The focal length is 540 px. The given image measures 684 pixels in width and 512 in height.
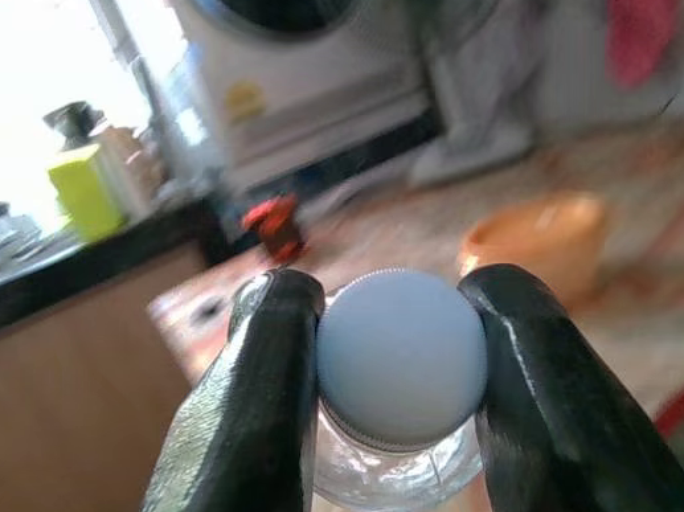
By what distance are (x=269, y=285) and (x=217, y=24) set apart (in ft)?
3.958

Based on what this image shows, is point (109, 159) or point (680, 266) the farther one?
point (109, 159)

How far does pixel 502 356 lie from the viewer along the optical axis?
78mm

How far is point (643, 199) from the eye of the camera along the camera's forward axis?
591 mm

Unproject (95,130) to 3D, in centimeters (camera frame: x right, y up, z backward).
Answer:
(-58.5, 29.9, -127.7)

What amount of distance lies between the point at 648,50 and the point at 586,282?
699mm

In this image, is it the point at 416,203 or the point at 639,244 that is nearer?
the point at 639,244

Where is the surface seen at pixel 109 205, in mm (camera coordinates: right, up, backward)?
(-578, 125, -1334)

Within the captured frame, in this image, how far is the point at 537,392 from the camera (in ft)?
0.217

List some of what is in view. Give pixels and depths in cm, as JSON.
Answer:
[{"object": "jar", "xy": [400, 384], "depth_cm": 8.2}]

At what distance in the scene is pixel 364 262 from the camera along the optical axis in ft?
2.413

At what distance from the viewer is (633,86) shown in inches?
37.78

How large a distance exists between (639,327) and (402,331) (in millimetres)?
358

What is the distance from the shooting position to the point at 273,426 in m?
0.061

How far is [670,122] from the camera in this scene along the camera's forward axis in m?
0.845

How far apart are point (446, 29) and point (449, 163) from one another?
242mm

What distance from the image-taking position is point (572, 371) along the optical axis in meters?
0.067

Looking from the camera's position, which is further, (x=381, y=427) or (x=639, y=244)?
(x=639, y=244)
